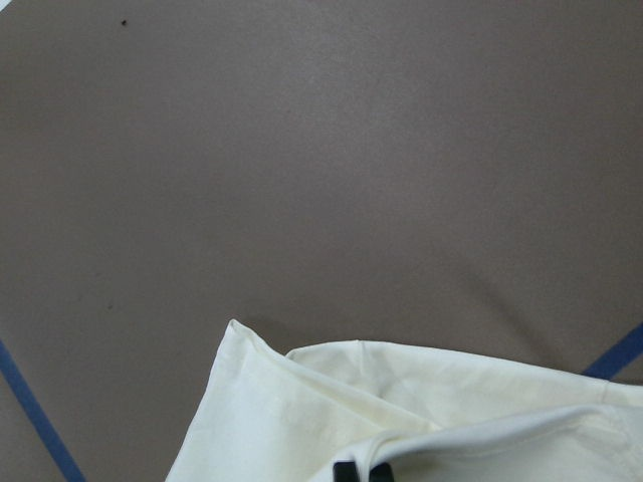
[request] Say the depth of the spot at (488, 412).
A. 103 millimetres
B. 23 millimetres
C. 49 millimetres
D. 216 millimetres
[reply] D. 216 millimetres
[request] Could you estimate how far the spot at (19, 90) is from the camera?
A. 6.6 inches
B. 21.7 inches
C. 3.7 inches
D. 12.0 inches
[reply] D. 12.0 inches
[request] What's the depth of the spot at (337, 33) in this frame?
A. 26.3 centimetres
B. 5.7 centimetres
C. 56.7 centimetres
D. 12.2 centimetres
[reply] A. 26.3 centimetres
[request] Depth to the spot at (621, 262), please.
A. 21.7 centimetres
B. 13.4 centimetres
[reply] A. 21.7 centimetres
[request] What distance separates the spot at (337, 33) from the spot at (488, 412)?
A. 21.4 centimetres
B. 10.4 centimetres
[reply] A. 21.4 centimetres
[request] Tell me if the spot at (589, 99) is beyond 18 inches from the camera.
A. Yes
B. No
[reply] B. No
